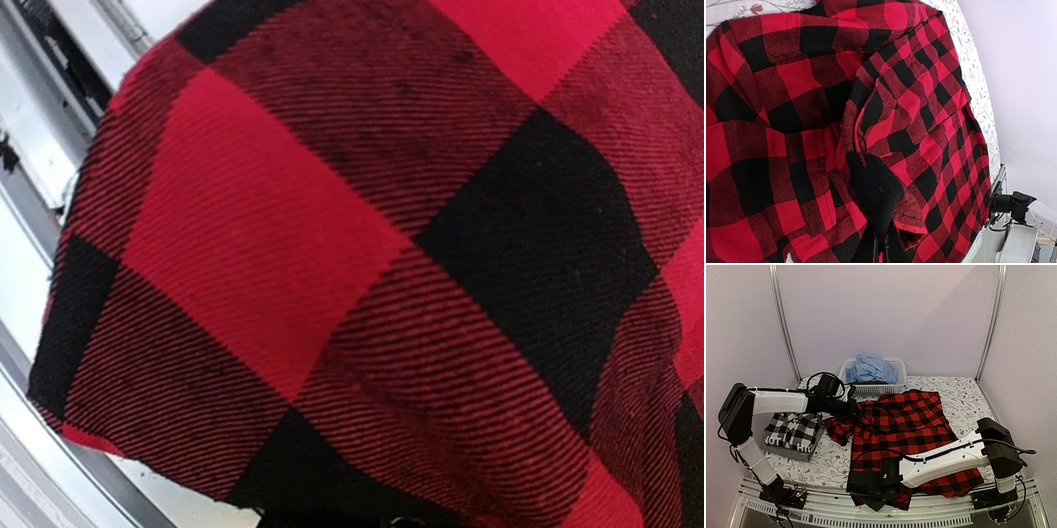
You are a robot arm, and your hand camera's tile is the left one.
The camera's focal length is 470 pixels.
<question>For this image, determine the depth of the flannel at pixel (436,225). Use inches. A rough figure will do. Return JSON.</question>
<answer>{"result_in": 2}</answer>
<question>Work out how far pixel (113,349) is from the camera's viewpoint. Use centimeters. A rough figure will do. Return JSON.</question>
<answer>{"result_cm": 7}</answer>
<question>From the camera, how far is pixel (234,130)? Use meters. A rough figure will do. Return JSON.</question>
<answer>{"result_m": 0.06}</answer>
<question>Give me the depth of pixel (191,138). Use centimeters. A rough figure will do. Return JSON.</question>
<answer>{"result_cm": 6}</answer>
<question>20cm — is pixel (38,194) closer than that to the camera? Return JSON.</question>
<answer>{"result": true}</answer>
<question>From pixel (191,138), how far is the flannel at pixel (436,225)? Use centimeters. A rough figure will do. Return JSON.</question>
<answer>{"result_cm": 4}</answer>
